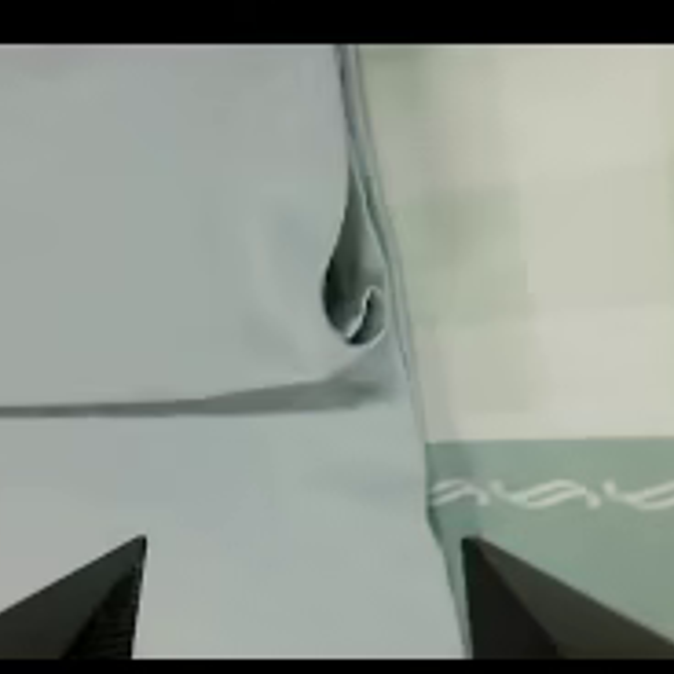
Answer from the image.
[request] nearer the camera? the spot at column 415, row 111 or the spot at column 71, row 379
Tell me briefly.
[reply] the spot at column 415, row 111
[request] Who's closer to the camera, the spot at column 316, row 532 or the spot at column 371, row 119? Tell me briefly.
[reply] The closer one is the spot at column 371, row 119.
[request] How far are the spot at column 250, row 547 and the spot at column 584, row 67 from each other? Report lengths in millimetres. Tell me briefly.
[reply] approx 221mm
